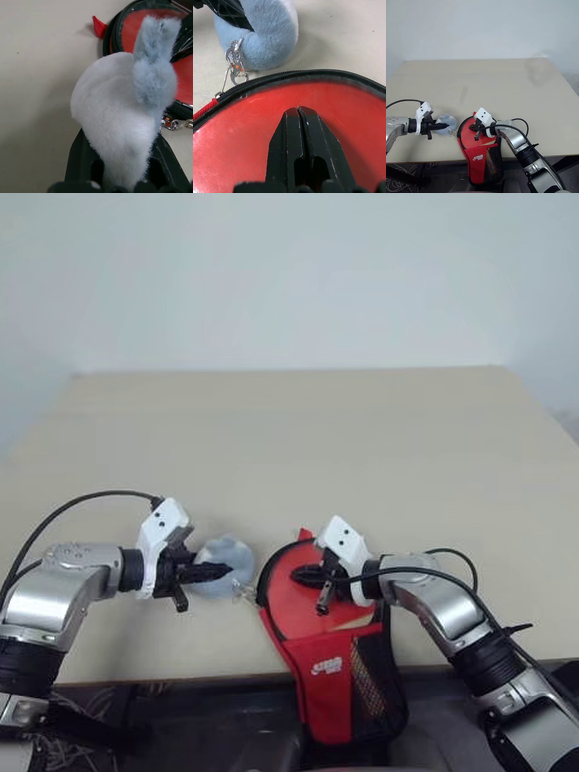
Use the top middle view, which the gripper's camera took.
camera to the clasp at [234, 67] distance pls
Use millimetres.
132
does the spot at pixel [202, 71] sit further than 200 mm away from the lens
No.
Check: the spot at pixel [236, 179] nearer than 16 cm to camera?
Yes.
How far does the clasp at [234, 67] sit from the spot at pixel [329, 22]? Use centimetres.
12.7
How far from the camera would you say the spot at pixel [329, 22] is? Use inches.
7.5
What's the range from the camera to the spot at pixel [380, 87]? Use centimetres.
11.9
